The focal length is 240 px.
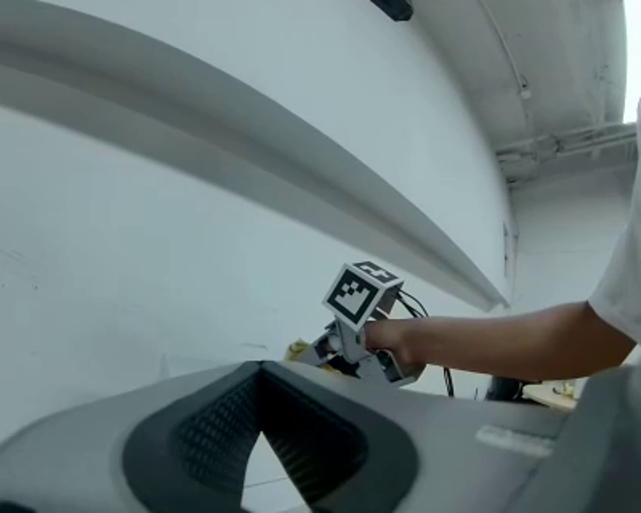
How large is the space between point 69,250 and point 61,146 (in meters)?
0.21

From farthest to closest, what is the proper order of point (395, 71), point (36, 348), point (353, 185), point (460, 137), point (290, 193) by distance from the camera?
1. point (460, 137)
2. point (395, 71)
3. point (353, 185)
4. point (290, 193)
5. point (36, 348)

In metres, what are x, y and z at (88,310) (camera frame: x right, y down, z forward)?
(-0.415, 0.107, 0.307)

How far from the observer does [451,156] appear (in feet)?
3.70

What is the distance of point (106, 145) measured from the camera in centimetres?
32.9

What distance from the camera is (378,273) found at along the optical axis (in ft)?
1.07

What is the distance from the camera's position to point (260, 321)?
1.871 feet

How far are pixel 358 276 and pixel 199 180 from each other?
15.76 inches

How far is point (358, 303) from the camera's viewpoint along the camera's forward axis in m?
0.30

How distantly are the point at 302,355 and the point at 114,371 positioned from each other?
371 millimetres

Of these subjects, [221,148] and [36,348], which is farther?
[221,148]

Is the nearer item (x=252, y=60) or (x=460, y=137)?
(x=252, y=60)

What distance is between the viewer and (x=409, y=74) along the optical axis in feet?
2.98

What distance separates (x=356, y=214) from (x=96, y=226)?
754mm

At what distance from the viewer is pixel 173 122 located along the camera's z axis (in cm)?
42.7

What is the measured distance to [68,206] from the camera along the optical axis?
0.925 feet

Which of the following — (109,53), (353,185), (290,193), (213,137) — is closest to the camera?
(109,53)

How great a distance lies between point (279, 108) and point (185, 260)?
37.7cm

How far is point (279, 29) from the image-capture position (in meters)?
0.43

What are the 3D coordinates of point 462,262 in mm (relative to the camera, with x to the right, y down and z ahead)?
(792, 34, 1336)

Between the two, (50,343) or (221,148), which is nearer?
(50,343)

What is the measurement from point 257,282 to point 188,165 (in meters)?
0.32

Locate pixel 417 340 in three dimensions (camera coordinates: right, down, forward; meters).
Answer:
(0.122, 0.102, 0.296)
